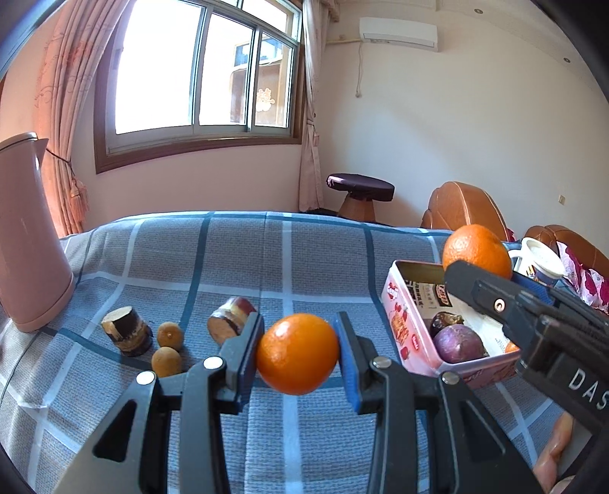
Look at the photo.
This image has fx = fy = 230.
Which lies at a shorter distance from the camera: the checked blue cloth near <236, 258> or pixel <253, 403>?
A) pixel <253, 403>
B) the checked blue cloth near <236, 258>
A)
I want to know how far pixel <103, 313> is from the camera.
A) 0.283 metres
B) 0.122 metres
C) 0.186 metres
C)
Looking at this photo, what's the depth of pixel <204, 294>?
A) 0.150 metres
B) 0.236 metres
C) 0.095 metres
B)
